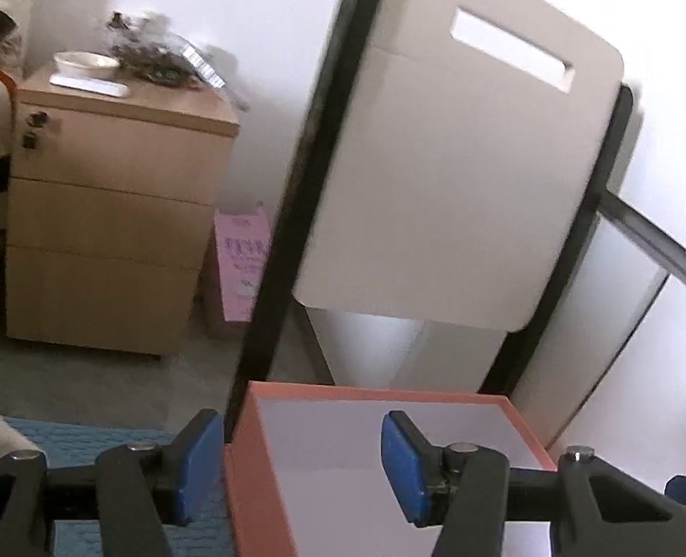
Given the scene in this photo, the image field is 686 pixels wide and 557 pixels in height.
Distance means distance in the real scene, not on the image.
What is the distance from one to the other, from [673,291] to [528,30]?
28.6 cm

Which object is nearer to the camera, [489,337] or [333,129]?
[333,129]

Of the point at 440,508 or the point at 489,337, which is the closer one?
the point at 440,508

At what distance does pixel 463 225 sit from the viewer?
0.497 m

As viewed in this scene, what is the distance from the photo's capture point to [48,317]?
0.994m

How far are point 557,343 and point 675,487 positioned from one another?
14.11 inches

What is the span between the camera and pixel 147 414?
1027 millimetres

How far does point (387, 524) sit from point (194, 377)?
766mm

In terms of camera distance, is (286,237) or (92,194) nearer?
(286,237)

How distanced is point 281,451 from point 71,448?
0.210 m

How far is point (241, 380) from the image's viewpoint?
1.662 ft

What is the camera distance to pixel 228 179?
1406 millimetres

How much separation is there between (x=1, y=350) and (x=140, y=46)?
2.336ft

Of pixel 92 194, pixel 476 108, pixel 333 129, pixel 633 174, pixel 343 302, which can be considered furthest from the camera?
pixel 92 194

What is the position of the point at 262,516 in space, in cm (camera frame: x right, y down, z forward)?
(-6.1, 18.6, 38.5)

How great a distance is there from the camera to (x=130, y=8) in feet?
3.563

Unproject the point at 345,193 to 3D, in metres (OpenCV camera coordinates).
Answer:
(0.002, -0.071, 0.440)

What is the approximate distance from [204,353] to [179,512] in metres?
1.199

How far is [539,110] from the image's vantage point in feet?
1.542

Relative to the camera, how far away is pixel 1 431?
0.389 meters

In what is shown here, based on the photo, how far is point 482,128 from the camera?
458mm

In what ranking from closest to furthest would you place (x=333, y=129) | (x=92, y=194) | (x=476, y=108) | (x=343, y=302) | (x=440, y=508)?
(x=440, y=508)
(x=333, y=129)
(x=476, y=108)
(x=343, y=302)
(x=92, y=194)

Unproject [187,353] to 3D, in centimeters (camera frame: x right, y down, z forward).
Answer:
(-36.8, 17.7, 122.2)
